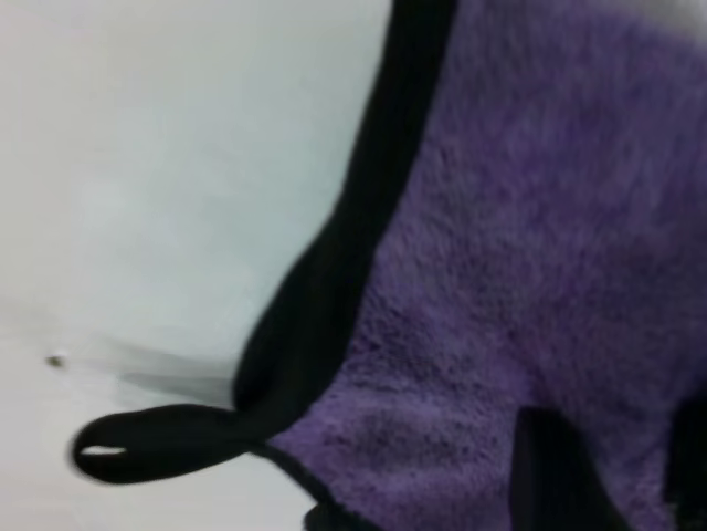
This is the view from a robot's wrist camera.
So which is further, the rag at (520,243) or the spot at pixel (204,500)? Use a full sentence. When the rag at (520,243) and the spot at pixel (204,500) are compared by camera distance, the farther is the spot at pixel (204,500).
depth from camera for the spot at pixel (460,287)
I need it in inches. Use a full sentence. Seen from the camera, the spot at pixel (460,287) lies at a depth of 4.6 inches.
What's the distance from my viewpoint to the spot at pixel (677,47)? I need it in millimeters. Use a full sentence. In camera coordinates, the spot at pixel (677,47) has a depth of 92 millimeters.
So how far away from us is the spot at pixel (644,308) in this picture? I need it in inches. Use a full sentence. The range from the camera to the spot at pixel (644,308) is 4.4 inches.
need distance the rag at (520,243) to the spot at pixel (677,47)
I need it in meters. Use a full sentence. Between the rag at (520,243) and the spot at pixel (677,47), the distance is 0.036 meters.
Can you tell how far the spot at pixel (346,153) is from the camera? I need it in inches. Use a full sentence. In this image, the depth of the spot at pixel (346,153) is roughly 4.9 inches.
